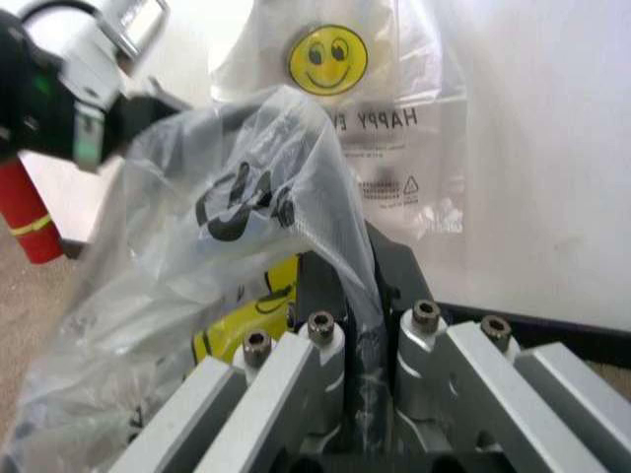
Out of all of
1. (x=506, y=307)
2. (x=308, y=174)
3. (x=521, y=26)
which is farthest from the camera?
(x=506, y=307)

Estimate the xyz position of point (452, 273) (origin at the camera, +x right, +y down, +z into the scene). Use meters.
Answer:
(0.218, 0.040, 0.500)

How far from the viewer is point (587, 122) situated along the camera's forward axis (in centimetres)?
36.1

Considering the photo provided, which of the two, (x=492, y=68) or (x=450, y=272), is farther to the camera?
(x=450, y=272)

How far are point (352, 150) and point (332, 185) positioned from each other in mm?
311

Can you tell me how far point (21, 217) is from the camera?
824 mm

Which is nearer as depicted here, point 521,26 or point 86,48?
point 86,48

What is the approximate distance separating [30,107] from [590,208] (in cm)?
55.9

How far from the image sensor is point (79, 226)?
0.792 m

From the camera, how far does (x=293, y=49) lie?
40.1 centimetres

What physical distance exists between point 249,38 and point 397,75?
0.621 ft

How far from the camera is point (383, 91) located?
359 mm

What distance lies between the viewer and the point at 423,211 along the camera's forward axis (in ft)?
1.290

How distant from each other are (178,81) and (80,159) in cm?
34.6

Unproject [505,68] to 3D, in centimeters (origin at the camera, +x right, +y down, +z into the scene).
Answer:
(22.1, -14.8, 36.4)

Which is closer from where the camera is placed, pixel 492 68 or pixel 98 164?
pixel 98 164

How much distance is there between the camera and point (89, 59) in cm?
20.3

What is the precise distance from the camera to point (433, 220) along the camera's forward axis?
39.3 cm

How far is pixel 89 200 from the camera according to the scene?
0.736m

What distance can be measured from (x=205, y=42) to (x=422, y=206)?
1.179 feet

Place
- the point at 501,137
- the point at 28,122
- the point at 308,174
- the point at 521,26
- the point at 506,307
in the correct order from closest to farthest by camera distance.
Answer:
the point at 308,174, the point at 28,122, the point at 521,26, the point at 501,137, the point at 506,307

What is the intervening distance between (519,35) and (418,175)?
6.07 inches

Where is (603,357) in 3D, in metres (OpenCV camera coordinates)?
(0.432, 0.131, 0.470)
